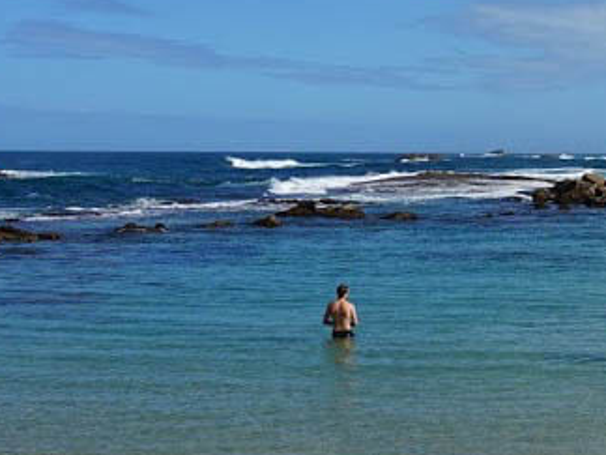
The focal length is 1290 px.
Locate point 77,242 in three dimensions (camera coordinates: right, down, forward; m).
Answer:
(-6.12, 0.46, 38.91)

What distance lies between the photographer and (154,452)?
11.3 m

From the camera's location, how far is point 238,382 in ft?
48.5

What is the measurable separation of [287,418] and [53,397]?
2.88 m

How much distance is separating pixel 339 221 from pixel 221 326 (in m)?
27.8

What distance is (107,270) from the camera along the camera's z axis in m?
30.2

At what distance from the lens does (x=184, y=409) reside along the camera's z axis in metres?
13.3

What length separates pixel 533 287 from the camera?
24.4 meters

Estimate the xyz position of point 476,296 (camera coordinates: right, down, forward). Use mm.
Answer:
(3067, 1234, 22971)

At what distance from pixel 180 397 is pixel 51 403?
1.24 metres

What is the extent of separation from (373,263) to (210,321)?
10.8m

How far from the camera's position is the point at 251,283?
87.5 ft

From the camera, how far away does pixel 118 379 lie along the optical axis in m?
15.3

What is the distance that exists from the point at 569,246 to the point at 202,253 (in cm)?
981

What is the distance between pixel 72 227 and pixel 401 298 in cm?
2424

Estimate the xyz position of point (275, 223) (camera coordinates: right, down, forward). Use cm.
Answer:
(-81, -11, 4578)

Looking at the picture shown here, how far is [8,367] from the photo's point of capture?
16.5 metres

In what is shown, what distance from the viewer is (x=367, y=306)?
72.6 feet
